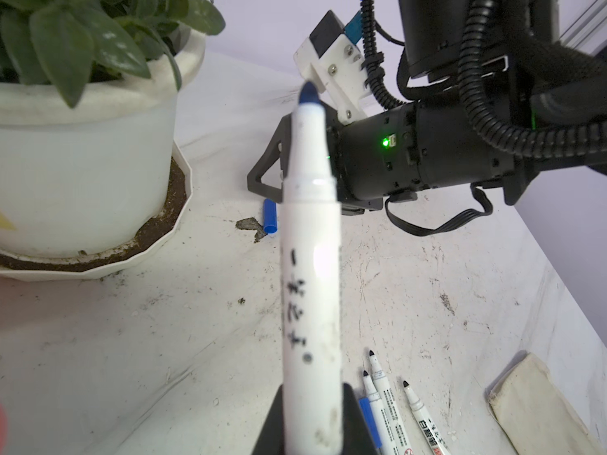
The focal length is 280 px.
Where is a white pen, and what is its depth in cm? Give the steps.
Position in the image: (311, 206)
Opposite edges: (282, 288), (339, 287)
Span in the image = √((339 - 282)² + (288 - 287)²) = 57 px
True span ≈ 1.2 cm
Depth = focal length · true span / span in the image = 280 · 1.2 / 57 = 5.9 cm
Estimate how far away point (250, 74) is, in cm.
40.0
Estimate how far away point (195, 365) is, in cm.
20.2
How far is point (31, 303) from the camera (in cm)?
18.0
